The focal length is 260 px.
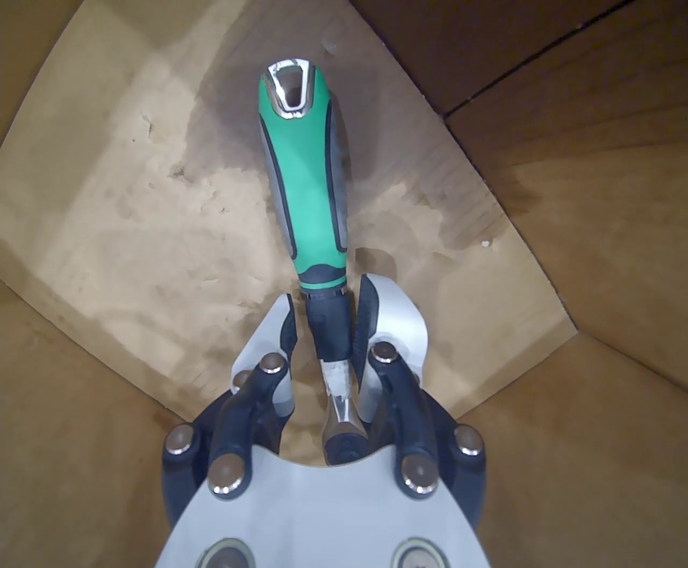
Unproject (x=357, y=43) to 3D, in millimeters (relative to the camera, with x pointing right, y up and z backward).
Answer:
(7, 98, -98)

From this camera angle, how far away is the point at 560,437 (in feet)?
0.398

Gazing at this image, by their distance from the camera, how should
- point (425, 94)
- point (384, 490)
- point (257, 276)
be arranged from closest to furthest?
point (384, 490), point (425, 94), point (257, 276)

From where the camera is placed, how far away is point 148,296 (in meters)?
0.131

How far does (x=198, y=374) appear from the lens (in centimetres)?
14.8

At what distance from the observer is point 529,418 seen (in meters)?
0.138

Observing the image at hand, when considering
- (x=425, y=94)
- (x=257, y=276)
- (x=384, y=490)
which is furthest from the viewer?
(x=257, y=276)

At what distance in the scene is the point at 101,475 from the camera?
4.46 inches

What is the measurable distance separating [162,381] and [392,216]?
158mm

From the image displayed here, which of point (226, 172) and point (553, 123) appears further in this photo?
point (226, 172)

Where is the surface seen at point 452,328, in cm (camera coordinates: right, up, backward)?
(6.2, -2.4, -14.4)

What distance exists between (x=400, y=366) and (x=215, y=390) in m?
0.122

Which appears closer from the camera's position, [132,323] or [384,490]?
[384,490]

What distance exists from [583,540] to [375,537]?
0.365ft

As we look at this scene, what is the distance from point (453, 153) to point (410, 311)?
0.075 m

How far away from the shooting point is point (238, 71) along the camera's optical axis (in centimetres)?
10.0

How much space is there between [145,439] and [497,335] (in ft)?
0.672

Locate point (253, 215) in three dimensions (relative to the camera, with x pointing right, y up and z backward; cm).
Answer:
(-4.1, 3.2, -12.0)

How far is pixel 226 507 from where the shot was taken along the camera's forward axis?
50mm

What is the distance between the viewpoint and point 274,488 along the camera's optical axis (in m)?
0.054

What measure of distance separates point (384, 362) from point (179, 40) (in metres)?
0.148

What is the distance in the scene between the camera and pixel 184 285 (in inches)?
5.11

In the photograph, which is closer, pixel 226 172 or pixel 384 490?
pixel 384 490
